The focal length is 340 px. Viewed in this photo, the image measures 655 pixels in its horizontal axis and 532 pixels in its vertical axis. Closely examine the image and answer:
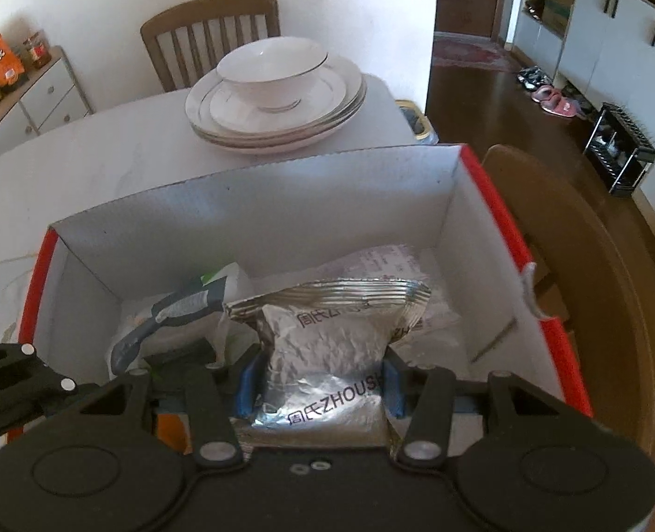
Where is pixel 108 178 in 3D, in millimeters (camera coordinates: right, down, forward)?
(-277, -113, 366)

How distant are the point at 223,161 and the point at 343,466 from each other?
0.358m

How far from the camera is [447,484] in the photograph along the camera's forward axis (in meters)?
0.048

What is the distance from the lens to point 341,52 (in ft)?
3.305

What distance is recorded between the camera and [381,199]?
22.1 centimetres

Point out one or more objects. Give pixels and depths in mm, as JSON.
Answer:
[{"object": "wooden chair", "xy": [208, 32], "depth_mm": 867}, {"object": "silver foil snack bag", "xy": [329, 344], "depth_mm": 120}]

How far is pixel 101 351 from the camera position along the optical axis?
0.720ft

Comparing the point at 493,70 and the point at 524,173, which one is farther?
the point at 493,70

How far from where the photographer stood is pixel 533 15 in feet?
5.560

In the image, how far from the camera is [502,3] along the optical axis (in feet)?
6.310

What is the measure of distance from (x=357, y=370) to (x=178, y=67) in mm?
1210

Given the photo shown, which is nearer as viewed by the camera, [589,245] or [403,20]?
[589,245]

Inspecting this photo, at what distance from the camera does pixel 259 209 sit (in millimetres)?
213

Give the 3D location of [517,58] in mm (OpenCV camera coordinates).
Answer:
(1513, -1643, 2073)

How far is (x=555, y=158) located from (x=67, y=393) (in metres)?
1.973

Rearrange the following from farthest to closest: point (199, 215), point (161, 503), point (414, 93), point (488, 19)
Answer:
point (488, 19) > point (414, 93) > point (199, 215) > point (161, 503)

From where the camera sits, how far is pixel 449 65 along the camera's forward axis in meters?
1.961

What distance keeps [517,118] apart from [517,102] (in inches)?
8.09
